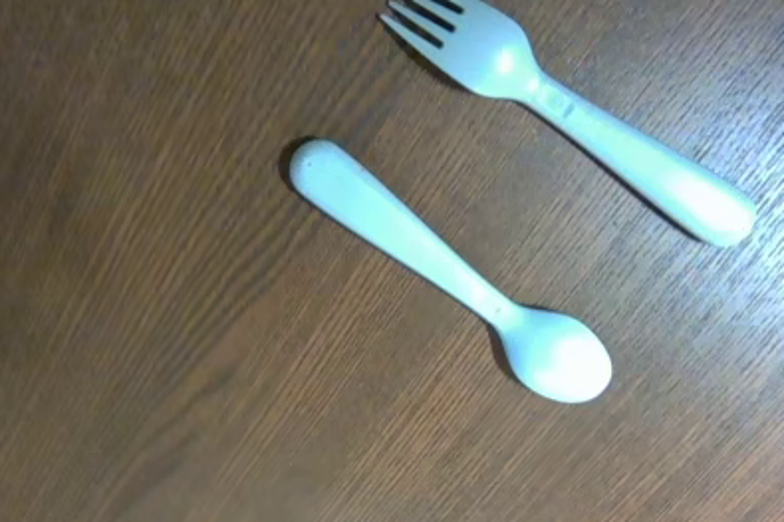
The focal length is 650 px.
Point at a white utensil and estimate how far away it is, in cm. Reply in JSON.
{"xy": [556, 354], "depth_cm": 25.9}
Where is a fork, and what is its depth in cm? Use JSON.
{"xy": [473, 42], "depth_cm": 21.7}
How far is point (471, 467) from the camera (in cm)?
28.7
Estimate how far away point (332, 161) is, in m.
0.235
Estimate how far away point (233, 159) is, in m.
0.242
